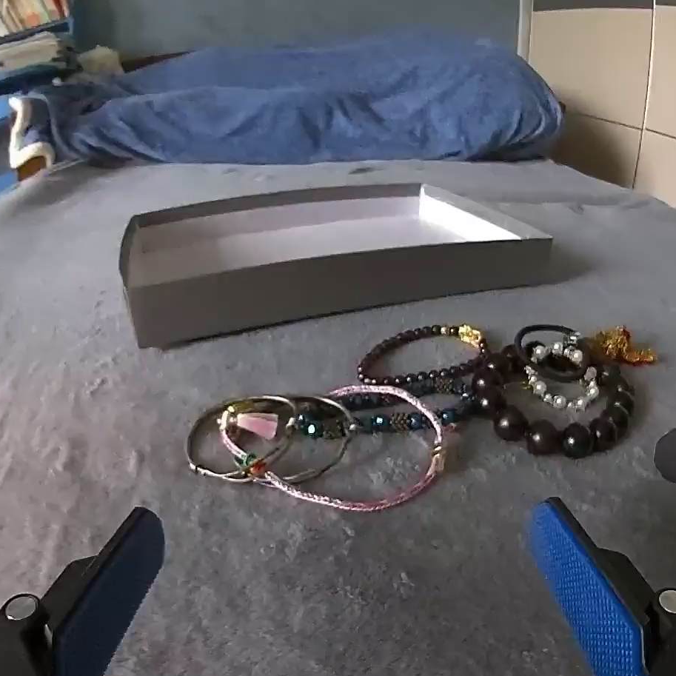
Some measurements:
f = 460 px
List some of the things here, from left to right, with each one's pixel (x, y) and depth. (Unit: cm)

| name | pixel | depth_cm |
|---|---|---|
| gray cardboard box | [192, 272] | 31.9 |
| blue blanket | [420, 95] | 96.6 |
| pink braided bracelet | [435, 467] | 16.2 |
| black bead bracelet | [469, 335] | 24.1 |
| black bead bracelet | [540, 437] | 16.7 |
| black hair tie | [566, 358] | 21.5 |

